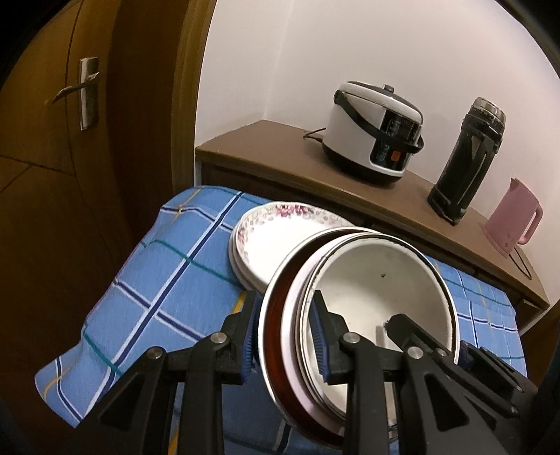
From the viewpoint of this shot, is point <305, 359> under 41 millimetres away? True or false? false
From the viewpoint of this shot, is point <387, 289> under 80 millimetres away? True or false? false
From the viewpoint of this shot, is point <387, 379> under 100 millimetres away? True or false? true
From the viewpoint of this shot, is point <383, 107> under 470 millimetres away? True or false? true
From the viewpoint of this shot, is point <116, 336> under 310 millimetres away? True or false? true
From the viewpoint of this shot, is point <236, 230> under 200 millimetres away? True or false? false
